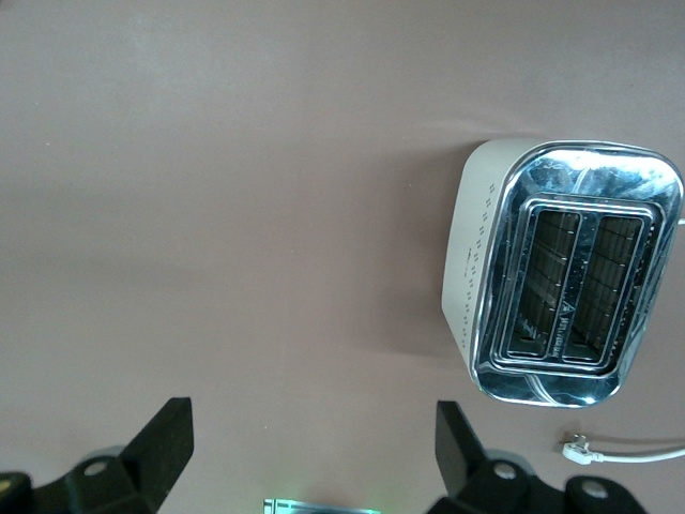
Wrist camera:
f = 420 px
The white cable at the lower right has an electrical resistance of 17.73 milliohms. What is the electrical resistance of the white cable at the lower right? 17.73 milliohms
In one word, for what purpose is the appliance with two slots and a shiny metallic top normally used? Toasting
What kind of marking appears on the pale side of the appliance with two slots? Rows of small grey marks
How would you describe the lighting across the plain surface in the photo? The lighting is soft and rather dim, with faint shadows.
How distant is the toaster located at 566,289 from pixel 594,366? about 8.8 centimeters
